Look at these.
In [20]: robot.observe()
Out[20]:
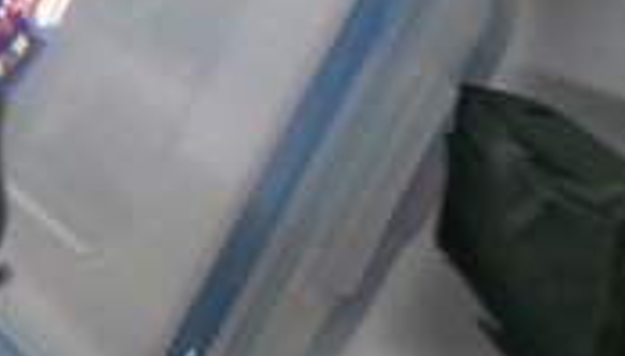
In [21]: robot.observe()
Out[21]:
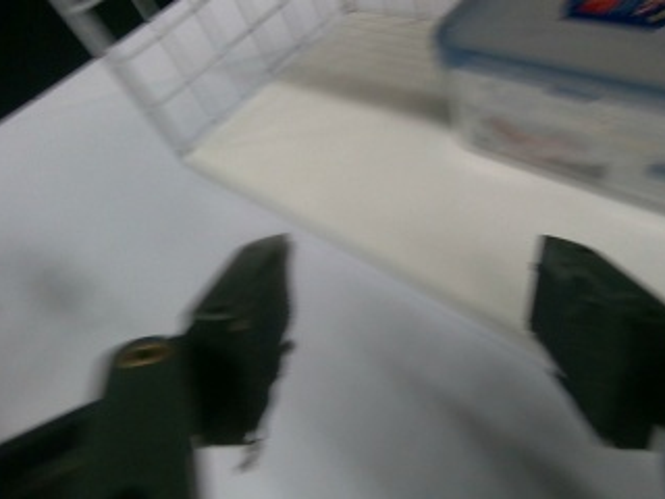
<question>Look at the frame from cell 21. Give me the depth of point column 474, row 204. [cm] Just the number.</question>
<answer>17.7</answer>
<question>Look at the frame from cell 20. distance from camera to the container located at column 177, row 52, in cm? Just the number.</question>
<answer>9.6</answer>
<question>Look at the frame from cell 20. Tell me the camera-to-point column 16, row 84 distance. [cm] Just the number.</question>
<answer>10.7</answer>
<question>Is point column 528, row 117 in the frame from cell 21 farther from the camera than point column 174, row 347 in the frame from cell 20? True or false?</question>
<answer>True.</answer>
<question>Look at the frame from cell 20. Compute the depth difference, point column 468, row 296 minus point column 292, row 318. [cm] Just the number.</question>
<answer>2.9</answer>
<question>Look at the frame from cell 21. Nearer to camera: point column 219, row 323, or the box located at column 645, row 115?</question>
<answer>point column 219, row 323</answer>
